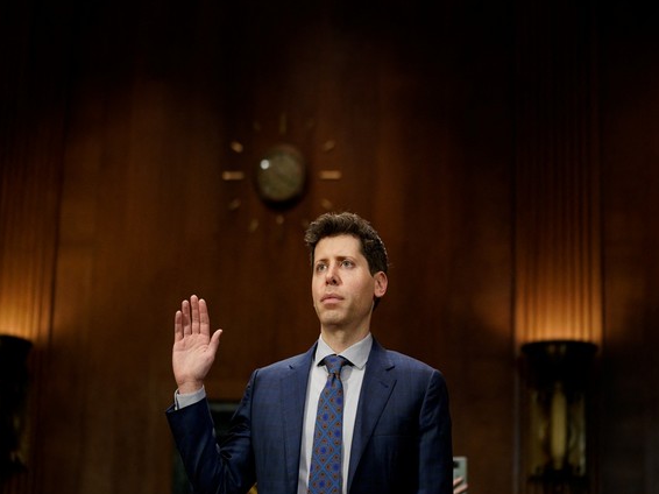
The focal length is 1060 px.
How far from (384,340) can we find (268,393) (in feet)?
12.5

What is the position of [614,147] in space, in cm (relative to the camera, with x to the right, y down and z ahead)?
(173, -60, 643)

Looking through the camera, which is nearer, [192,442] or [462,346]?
[192,442]

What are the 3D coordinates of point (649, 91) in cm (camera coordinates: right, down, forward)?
(195, -95, 647)

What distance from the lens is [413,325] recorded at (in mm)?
6440

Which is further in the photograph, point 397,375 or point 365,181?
point 365,181

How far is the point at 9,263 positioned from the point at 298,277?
1892 millimetres

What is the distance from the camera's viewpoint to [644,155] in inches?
251

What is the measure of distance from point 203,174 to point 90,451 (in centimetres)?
188

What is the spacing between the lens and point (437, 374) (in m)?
2.64

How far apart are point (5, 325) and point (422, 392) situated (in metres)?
4.74

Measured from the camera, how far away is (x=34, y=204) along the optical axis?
6.93 metres

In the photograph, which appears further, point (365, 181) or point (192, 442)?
point (365, 181)

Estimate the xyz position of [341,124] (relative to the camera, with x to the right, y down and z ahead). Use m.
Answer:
(0.08, -0.78, 6.77)

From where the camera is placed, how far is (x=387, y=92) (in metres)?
6.76

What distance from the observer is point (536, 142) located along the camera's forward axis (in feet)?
21.3

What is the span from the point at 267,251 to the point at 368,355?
4.05 metres

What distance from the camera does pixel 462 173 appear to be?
6.60 meters

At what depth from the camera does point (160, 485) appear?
6464 mm

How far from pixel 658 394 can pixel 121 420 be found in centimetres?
323

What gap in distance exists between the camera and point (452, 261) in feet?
21.3
